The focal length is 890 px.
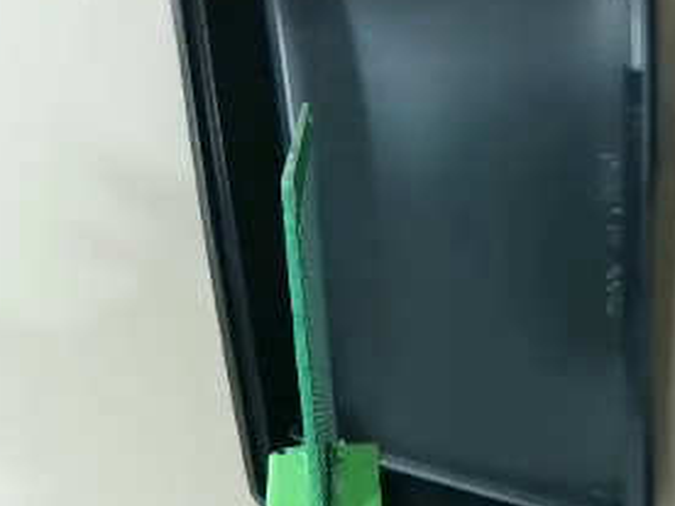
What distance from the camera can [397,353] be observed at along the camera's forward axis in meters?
0.271

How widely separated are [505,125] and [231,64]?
0.081 metres

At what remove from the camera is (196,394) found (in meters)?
0.347

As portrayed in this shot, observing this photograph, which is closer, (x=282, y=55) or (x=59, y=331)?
(x=282, y=55)

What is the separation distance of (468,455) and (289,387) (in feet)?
0.203

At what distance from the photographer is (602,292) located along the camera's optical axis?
0.221 m

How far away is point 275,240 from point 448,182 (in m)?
0.060

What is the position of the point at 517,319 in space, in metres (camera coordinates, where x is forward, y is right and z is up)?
(0.241, 0.050, -0.018)

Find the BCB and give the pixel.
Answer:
(304,287)

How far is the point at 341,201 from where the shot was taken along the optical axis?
266mm

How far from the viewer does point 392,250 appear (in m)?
0.260

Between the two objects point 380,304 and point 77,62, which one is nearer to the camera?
point 380,304

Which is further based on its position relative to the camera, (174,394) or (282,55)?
(174,394)

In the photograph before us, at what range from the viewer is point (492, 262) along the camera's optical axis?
0.240 metres

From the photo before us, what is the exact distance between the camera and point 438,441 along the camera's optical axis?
271 mm

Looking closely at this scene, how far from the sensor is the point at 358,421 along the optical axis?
290 millimetres

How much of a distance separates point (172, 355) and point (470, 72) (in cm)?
18.1

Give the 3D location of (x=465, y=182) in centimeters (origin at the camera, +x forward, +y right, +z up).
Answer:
(23.8, 3.5, 1.9)
